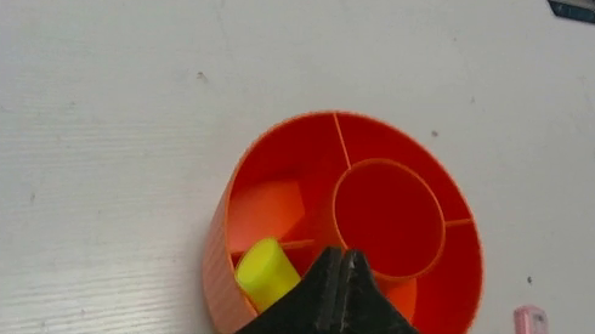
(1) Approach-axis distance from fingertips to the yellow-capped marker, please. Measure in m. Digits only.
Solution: 0.021
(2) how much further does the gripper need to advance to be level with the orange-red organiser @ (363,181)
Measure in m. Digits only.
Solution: 0.080
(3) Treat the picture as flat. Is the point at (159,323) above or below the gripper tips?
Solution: below
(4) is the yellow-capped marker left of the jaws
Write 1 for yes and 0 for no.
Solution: 1
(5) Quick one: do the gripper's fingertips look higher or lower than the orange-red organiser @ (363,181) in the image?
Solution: lower
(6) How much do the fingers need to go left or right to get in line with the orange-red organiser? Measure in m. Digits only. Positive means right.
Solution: 0.006
